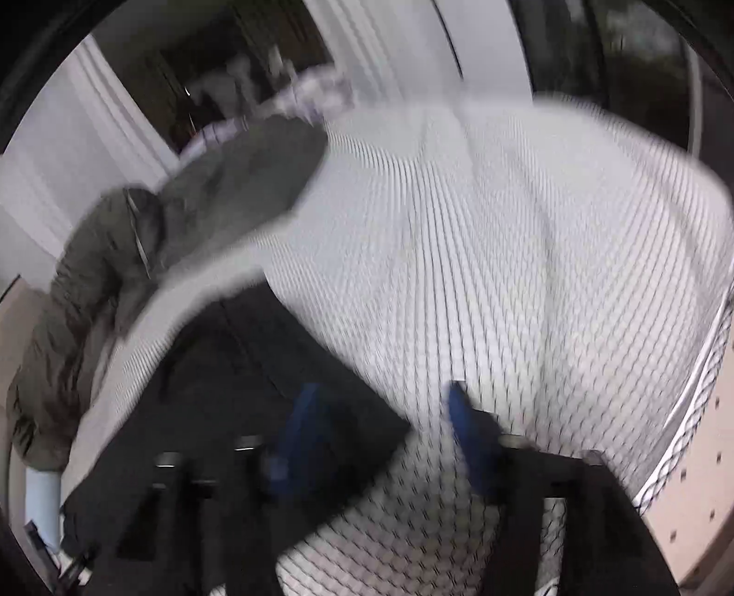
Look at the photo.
I'd like the distance from the camera to the surface at (392, 438). Use a full sentence. -> Looking through the camera, the surface at (392, 438) is about 164 mm away.
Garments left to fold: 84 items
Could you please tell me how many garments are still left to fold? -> There are 84 items left to fold.
Are the camera and the surface at (484, 539) less than 200 mm apart? (Y/N) -> Y
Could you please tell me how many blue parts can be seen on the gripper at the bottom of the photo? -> Two blue parts
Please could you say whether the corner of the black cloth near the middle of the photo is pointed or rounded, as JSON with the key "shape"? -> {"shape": "pointed"}
quick q: the surface at (290, 162) farther from cam than the mattress at pixel (507, 253)? (Y/N) -> Y
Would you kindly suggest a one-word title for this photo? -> Bedding
Between the mattress at pixel (507, 253) and the surface at (335, 505), how far is it? Use a full sentence. -> The direct distance between the surface at (335, 505) and the mattress at pixel (507, 253) works out to 231 mm.
